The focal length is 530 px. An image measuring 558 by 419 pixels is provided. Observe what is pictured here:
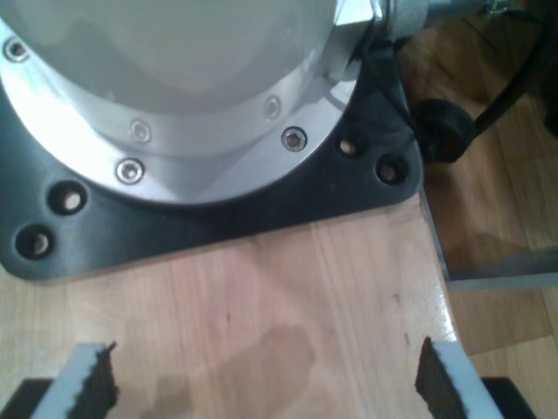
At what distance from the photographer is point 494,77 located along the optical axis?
1.022 meters

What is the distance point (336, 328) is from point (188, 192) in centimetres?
7.2

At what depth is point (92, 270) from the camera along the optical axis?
0.587ft

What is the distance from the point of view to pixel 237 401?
182 millimetres

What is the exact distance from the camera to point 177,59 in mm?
83

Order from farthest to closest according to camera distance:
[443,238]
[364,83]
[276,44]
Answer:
[443,238], [364,83], [276,44]

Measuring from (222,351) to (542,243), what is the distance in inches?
35.37

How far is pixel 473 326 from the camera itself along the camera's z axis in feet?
2.960

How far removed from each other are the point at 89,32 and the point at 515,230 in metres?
0.970

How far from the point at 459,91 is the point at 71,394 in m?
1.021

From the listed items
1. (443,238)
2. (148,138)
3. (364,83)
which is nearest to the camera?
(148,138)

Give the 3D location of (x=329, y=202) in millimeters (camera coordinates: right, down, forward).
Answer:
(18, -4, 190)

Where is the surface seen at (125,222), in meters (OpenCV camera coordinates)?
(-0.051, 0.003, 0.174)

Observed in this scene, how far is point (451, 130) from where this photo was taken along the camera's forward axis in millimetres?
194

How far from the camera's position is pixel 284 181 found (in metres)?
0.172

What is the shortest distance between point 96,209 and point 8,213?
0.096ft

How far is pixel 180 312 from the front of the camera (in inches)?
7.24

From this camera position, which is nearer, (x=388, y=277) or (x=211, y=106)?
(x=211, y=106)

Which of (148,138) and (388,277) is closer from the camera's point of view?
(148,138)

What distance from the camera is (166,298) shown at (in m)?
0.184

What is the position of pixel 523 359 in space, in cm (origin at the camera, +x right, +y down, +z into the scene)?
(41.0, 24.5, 90.2)

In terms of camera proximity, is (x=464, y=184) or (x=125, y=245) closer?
(x=125, y=245)

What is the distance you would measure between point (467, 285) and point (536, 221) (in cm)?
40.5
